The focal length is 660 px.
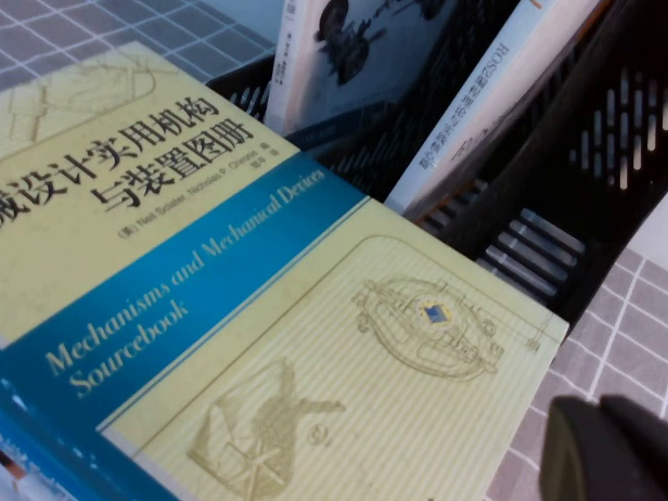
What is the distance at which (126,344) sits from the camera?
23.5cm

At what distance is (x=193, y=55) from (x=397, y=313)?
403 millimetres

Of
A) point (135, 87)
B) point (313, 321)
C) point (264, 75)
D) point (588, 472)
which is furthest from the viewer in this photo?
point (264, 75)

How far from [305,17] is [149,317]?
0.703ft

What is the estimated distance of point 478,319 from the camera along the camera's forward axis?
290 millimetres

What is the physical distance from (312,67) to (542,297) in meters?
0.247

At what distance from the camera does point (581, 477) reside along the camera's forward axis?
0.300ft

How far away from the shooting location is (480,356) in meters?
0.275

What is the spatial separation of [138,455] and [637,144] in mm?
456

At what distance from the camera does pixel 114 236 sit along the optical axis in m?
0.268

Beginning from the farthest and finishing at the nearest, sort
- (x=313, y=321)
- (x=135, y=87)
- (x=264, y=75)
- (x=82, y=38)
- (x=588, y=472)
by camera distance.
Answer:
1. (x=82, y=38)
2. (x=264, y=75)
3. (x=135, y=87)
4. (x=313, y=321)
5. (x=588, y=472)

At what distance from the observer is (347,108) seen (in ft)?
1.631

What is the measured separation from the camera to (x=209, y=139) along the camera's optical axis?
1.076 feet

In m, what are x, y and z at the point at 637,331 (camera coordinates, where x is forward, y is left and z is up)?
(0.513, -0.235, -0.063)

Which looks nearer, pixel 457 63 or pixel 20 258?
pixel 20 258

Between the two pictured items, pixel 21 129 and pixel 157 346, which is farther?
pixel 21 129

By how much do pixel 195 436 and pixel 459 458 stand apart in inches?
3.73

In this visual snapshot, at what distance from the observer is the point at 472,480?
0.233 m

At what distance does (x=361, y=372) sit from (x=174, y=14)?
1.615 feet

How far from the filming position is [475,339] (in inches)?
11.06

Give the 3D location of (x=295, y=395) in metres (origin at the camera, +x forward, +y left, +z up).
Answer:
(0.238, 0.014, -0.053)

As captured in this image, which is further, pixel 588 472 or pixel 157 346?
pixel 157 346

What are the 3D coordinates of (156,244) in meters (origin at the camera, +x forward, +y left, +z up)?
(0.271, 0.073, 0.002)
